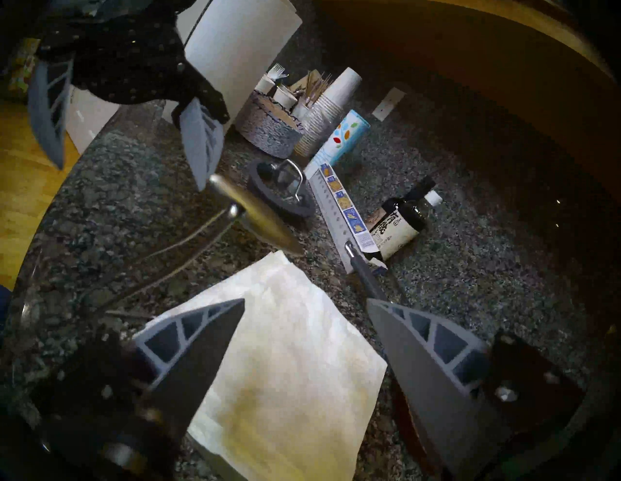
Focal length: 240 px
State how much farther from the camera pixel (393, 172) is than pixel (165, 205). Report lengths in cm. 37
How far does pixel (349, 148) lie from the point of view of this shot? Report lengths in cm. 61
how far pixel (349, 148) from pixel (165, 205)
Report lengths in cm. 48
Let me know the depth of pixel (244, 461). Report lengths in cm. 13
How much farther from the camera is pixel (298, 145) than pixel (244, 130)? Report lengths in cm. 20
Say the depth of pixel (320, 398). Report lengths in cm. 18
